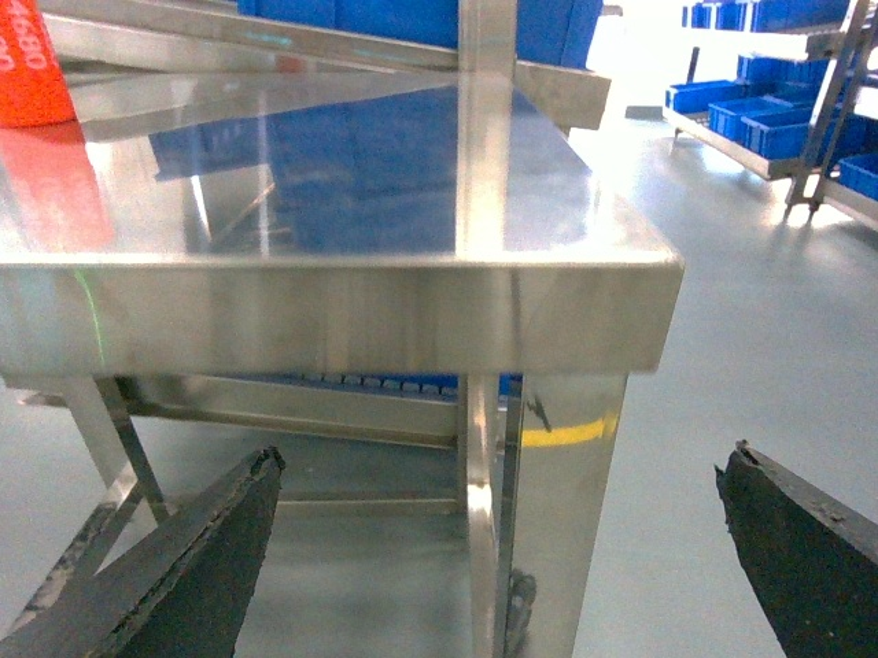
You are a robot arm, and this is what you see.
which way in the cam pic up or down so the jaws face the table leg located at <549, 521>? down
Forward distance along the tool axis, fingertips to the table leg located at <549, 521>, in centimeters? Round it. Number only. 9
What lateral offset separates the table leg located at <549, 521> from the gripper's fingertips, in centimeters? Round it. right: 3
